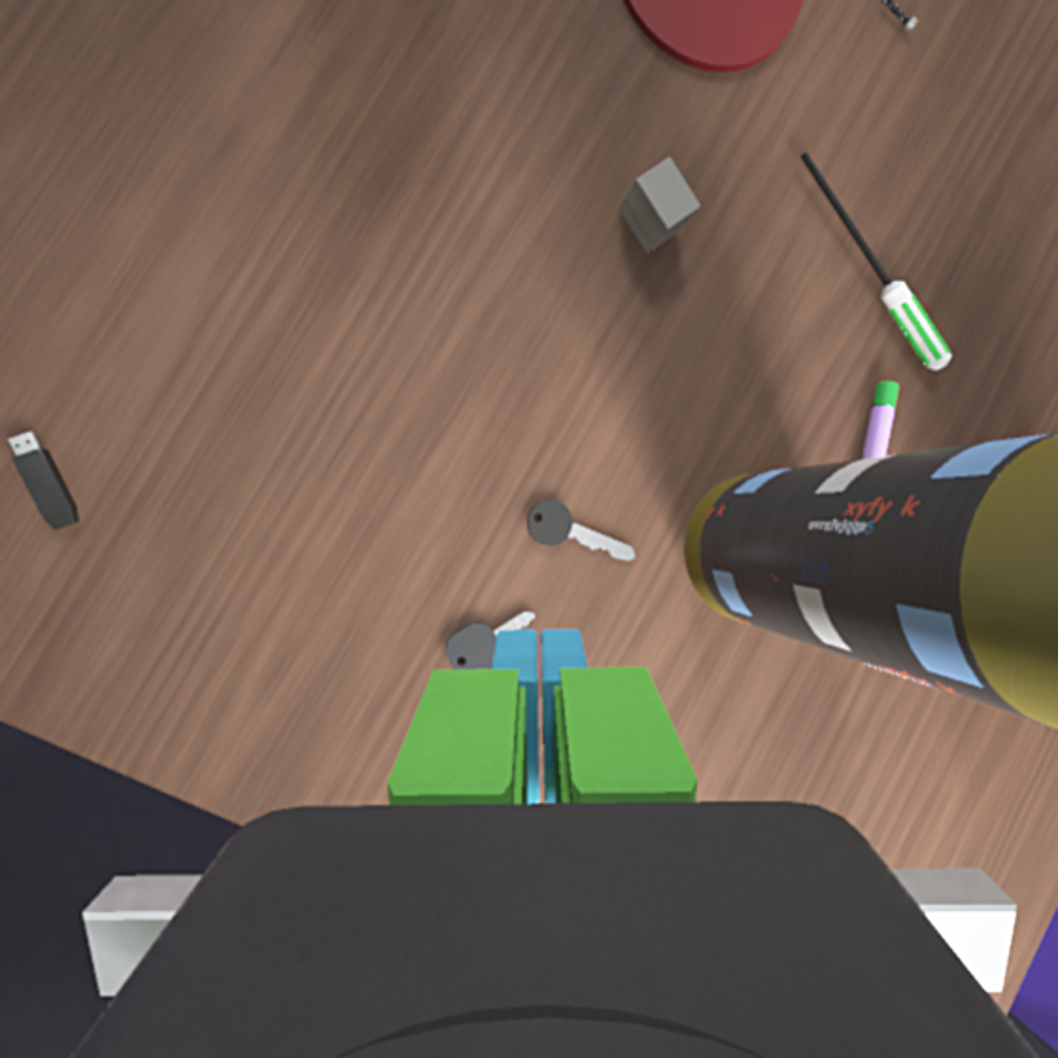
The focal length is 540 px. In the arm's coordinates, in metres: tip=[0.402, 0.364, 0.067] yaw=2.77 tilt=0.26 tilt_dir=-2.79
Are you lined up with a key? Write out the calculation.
Key: at (478, 643)
Spot straight below the gripper: (488, 605)
Error right in the picture ≈ -0.005 m
Error up in the picture ≈ -0.016 m
Picture right, in the arm's axes = (cos(yaw), sin(yaw)) = (cos(2.77), sin(2.77)) = (-0.932, 0.363)
Picture up, in the arm's axes = (-sin(yaw), cos(yaw)) = (-0.363, -0.932)
Move = error right × picture right + error up × picture up = -0.005 × (-0.932, 0.363) + (-0.016) × (-0.363, -0.932) = (0.010, 0.013) m
Goal = tip + move = (0.402, 0.364) + (0.010, 0.013) = (0.412, 0.377) m
Length of the move = √(0.010² + 0.013²) = 0.016 m
Lined up (within 0.02 m)? 0.016 < 0.02, so yes
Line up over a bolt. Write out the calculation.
Bolt: at (900, 16)
Spot straight below the gripper: (488, 605)
Error right in the picture ≈ 0.204 m
Error up in the picture ≈ 0.276 m
Picture right, in the arm's axes = (cos(yaw), sin(yaw)) = (cos(2.77), sin(2.77)) = (-0.932, 0.363)
Picture up, in the arm's axes = (-sin(yaw), cos(yaw)) = (-0.363, -0.932)
Move = error right × picture right + error up × picture up = 0.204 × (-0.932, 0.363) + 0.276 × (-0.363, -0.932) = (-0.290, -0.183) m
Goal = tip + move = (0.402, 0.364) + (-0.290, -0.183) = (0.112, 0.181) m
Length of the move = √((-0.290)² + (-0.183)²) = 0.343 m
Lined up before the move (within 0.02 m)? 0.343 ≥ 0.02, so no
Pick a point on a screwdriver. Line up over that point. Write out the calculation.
Screwdriver: at (892, 290)
Spot straight below the gripper: (488, 605)
Error right in the picture ≈ 0.195 m
Error up in the picture ≈ 0.142 m
Picture right, in the arm's axes = (cos(yaw), sin(yaw)) = (cos(2.77), sin(2.77)) = (-0.932, 0.363)
Picture up, in the arm's axes = (-sin(yaw), cos(yaw)) = (-0.363, -0.932)
Move = error right × picture right + error up × picture up = 0.195 × (-0.932, 0.363) + 0.142 × (-0.363, -0.932) = (-0.233, -0.062) m
Goal = tip + move = (0.402, 0.364) + (-0.233, -0.062) = (0.169, 0.302) m
Length of the move = √((-0.233)² + (-0.062)²) = 0.241 m
Lined up before the move (within 0.02 m)? 0.241 ≥ 0.02, so no
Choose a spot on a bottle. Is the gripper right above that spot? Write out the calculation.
Bottle: at (900, 565)
Spot straight below the gripper: (488, 605)
Error right in the picture ≈ 0.091 m
Error up in the picture ≈ 0.025 m
Picture right, in the arm's axes = (cos(yaw), sin(yaw)) = (cos(2.77), sin(2.77)) = (-0.932, 0.363)
Picture up, in the arm's axes = (-sin(yaw), cos(yaw)) = (-0.363, -0.932)
Move = error right × picture right + error up × picture up = 0.091 × (-0.932, 0.363) + 0.025 × (-0.363, -0.932) = (-0.094, 0.010) m
Goal = tip + move = (0.402, 0.364) + (-0.094, 0.010) = (0.308, 0.374) m
Length of the move = √((-0.094)² + 0.010²) = 0.095 m
Lined up (within 0.02 m)? 0.095 ≥ 0.02, so no
